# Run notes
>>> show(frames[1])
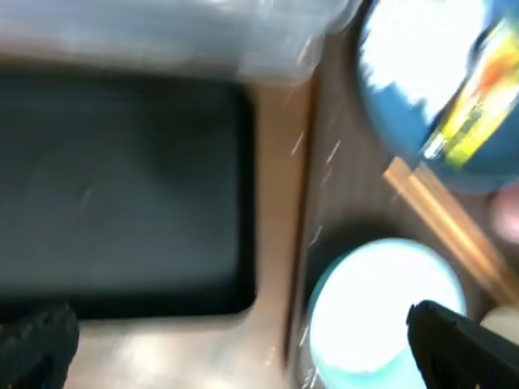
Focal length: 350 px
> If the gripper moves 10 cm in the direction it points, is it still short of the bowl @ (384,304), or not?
yes
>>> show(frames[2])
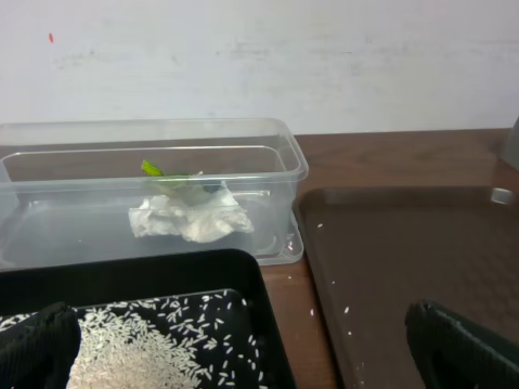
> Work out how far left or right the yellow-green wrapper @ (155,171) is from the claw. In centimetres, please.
7 cm to the left
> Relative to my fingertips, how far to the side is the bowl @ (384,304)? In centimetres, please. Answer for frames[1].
13 cm to the right
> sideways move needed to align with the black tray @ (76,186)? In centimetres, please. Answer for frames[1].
13 cm to the left
